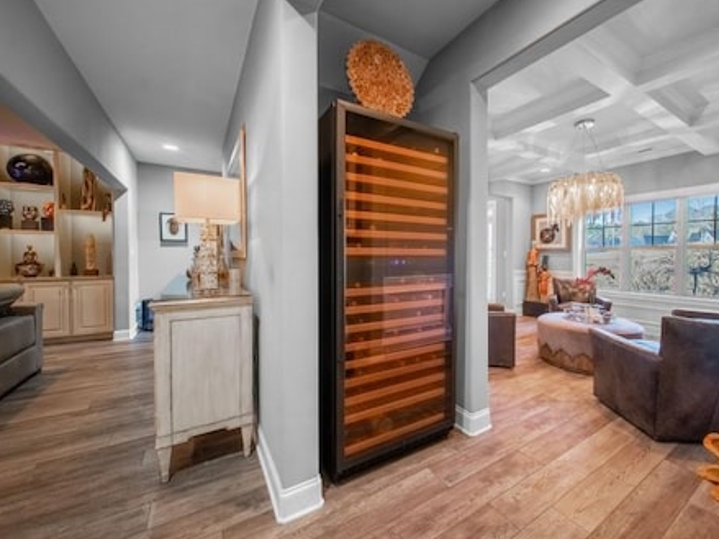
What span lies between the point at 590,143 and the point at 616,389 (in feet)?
10.9

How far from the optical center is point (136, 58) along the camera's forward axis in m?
2.77

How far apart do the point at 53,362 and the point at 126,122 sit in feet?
9.10

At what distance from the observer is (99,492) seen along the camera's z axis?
1905 millimetres

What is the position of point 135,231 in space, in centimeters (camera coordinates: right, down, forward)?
(-318, -57, 534)

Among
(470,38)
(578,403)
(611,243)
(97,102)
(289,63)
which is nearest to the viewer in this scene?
(289,63)

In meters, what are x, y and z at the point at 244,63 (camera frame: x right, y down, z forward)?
(-0.86, -1.64, 2.70)

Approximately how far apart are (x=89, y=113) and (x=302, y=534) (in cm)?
383

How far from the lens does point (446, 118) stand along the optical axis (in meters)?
2.24

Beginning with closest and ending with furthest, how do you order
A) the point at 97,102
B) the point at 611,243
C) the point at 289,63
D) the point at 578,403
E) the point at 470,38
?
the point at 289,63 < the point at 470,38 < the point at 578,403 < the point at 97,102 < the point at 611,243

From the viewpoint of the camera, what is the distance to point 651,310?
444cm

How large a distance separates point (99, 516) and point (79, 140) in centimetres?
282

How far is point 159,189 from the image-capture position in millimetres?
5737

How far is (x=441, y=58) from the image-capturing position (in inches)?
90.3

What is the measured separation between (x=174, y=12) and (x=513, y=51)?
7.05 ft

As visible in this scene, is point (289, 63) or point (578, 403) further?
point (578, 403)

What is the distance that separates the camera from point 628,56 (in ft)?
7.27

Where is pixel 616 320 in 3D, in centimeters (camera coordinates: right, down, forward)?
(291, 57, 329)

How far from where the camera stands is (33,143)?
4655 mm

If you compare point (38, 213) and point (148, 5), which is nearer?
point (148, 5)

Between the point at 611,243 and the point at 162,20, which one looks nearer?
the point at 162,20

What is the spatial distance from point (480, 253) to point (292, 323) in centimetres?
134

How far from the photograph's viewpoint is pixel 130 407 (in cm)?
291
